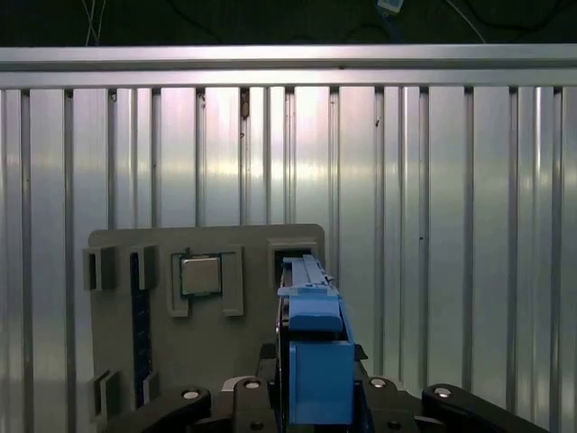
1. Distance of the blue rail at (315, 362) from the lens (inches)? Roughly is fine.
5 inches or so.
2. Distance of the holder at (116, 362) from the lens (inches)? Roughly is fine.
12 inches or so.
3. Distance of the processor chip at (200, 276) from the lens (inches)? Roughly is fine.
12 inches or so.
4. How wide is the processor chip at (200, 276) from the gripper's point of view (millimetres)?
Roughly 33 millimetres.
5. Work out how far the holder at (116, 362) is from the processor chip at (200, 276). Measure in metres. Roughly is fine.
Just about 0.11 metres.
